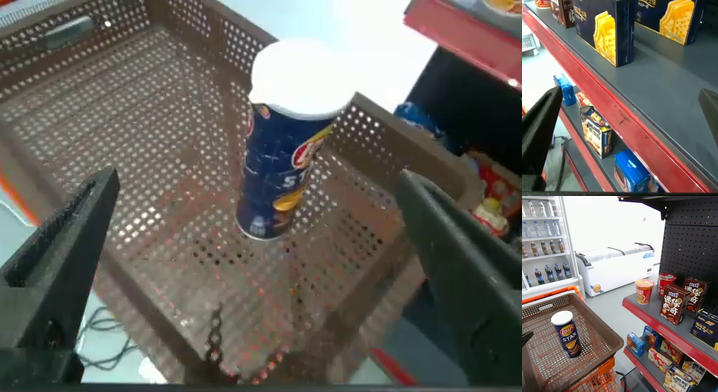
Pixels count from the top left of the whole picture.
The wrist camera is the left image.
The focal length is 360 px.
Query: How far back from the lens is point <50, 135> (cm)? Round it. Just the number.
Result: 44
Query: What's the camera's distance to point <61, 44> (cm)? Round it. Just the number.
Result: 47
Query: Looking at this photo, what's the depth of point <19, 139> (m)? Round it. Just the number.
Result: 0.43
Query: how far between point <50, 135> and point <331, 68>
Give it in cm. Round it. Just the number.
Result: 37
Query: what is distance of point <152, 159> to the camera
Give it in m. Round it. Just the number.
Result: 0.45
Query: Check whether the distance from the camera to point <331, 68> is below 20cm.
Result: no
